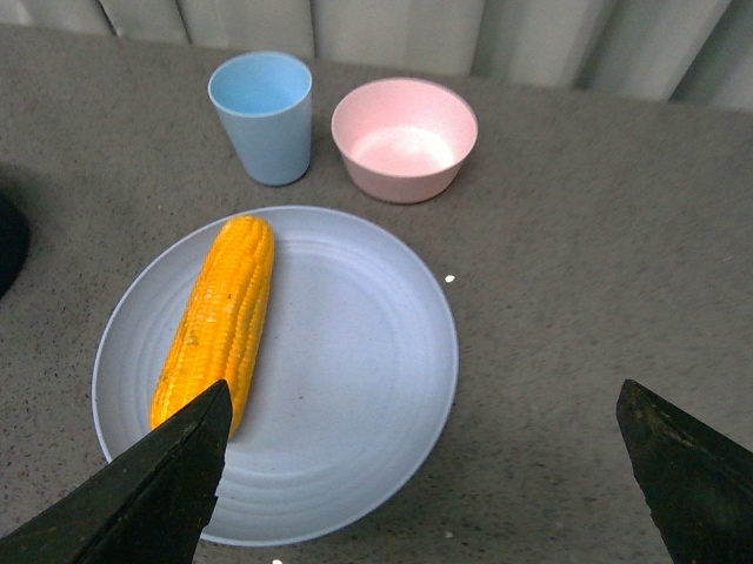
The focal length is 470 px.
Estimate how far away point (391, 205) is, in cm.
39.4
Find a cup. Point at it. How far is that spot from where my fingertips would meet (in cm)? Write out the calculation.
Where the fingertips would meet: at (413, 392), depth ≈ 10.0 cm
Cup: at (260, 91), depth ≈ 38.1 cm
Ahead = object depth - fingertip depth = 38.1 - 10.0 = 28.1 cm
Right of the fingertips ≈ -10.3 cm
Down from the fingertips ≈ -18.3 cm
Straight-line distance = √(ahead² + right² + down²) = √(28.1² + (-10.3)² + (-18.3)²) = 35.1 cm
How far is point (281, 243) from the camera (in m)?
0.358
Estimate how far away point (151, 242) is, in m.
0.371
